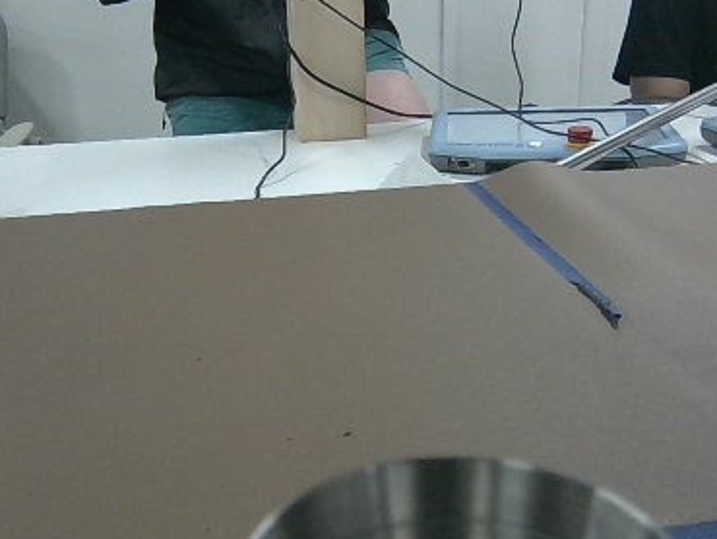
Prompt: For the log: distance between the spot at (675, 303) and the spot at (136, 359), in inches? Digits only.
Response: 10

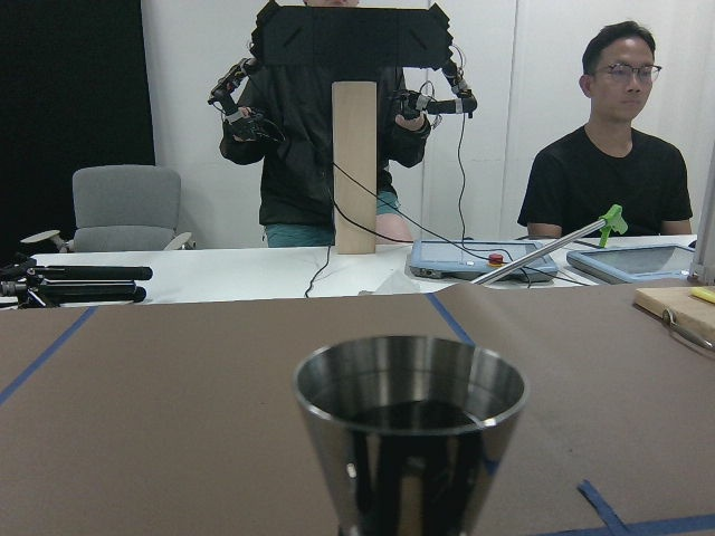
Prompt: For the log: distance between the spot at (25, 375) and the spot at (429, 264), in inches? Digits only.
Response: 30

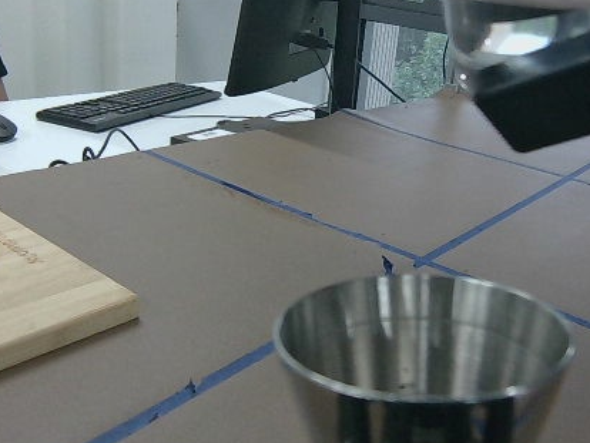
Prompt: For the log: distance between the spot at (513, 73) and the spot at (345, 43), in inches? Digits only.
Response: 45

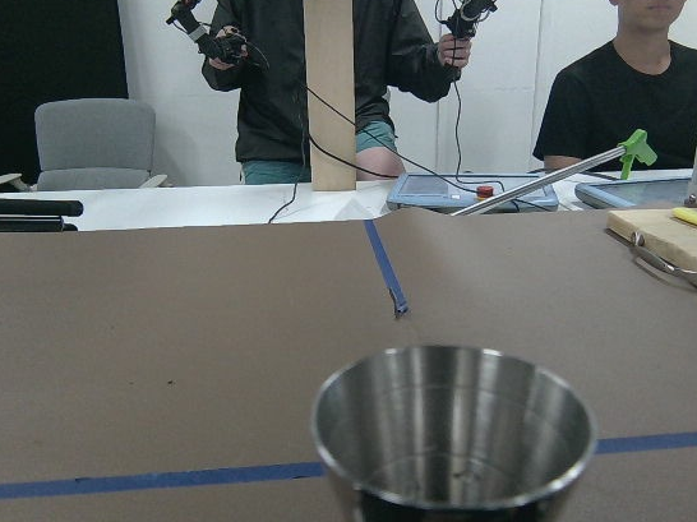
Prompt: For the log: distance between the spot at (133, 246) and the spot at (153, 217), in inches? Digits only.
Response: 21

